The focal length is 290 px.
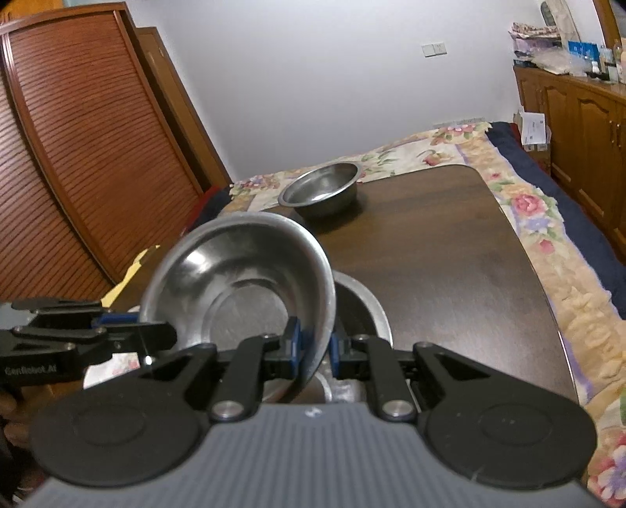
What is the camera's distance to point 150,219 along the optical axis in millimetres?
1099

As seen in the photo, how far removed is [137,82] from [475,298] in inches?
61.15

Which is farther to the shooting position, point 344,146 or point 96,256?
point 344,146

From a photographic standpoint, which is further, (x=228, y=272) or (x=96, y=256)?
(x=96, y=256)

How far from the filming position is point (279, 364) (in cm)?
9.2

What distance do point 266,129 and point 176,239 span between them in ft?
4.31

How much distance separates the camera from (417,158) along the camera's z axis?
1092mm

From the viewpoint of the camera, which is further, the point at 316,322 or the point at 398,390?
the point at 316,322

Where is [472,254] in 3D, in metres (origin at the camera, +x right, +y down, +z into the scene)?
(0.143, -0.001, 0.236)

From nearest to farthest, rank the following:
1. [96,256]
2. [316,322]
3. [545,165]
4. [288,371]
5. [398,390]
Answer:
[398,390]
[288,371]
[316,322]
[96,256]
[545,165]

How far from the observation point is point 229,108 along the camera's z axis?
205.2cm

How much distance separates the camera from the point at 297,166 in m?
2.28

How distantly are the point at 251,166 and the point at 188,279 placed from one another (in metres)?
2.38

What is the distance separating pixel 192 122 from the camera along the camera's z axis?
2.05 metres

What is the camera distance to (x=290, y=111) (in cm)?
199.3

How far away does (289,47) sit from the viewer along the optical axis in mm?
1654

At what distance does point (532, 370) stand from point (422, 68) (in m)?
2.07

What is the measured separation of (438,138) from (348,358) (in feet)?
4.35

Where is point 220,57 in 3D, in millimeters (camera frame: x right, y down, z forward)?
(-745, -1549, 1764)

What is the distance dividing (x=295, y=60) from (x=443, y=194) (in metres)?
1.94

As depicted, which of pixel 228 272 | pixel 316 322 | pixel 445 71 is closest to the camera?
pixel 316 322

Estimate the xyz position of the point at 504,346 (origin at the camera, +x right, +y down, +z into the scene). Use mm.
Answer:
(128, 62, 159)

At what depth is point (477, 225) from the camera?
26.3 cm
